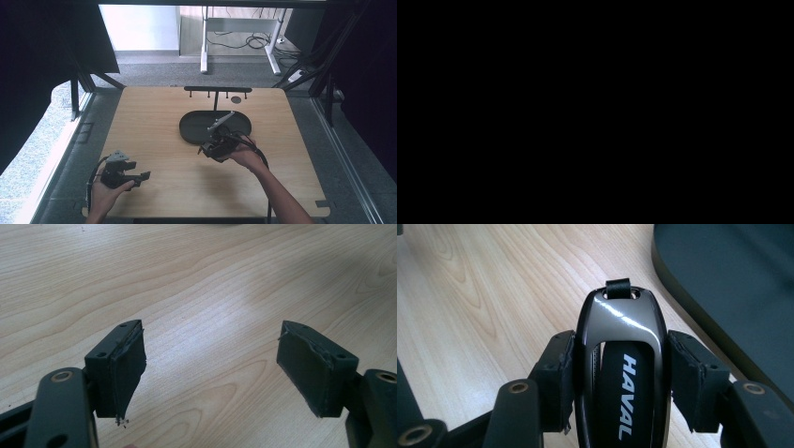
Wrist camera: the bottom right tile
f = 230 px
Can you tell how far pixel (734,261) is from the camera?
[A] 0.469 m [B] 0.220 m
[B] 0.220 m
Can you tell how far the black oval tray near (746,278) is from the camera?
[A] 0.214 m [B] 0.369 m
[A] 0.214 m
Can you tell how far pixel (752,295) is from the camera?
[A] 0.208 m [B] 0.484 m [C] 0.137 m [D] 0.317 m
[A] 0.208 m
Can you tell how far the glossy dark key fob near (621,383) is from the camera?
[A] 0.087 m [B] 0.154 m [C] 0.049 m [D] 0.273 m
[A] 0.087 m
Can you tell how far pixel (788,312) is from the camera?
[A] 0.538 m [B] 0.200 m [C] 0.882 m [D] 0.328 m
[B] 0.200 m
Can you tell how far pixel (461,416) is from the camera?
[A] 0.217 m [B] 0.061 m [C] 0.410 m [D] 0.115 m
[A] 0.217 m
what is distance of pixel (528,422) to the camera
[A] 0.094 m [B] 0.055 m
[B] 0.055 m
